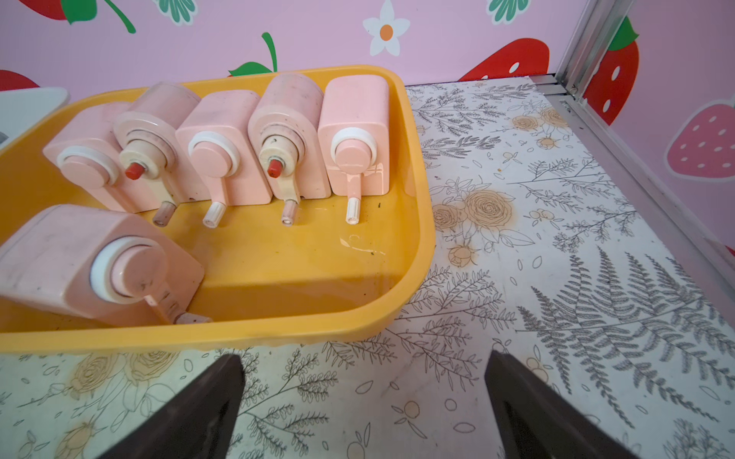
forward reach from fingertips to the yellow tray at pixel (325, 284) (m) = 0.096
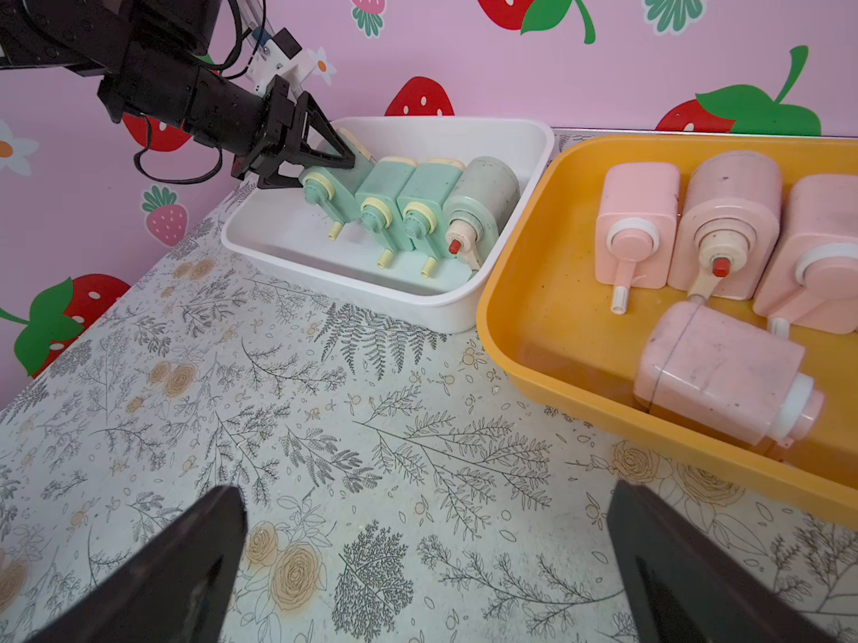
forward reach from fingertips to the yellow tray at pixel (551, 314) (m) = 0.239
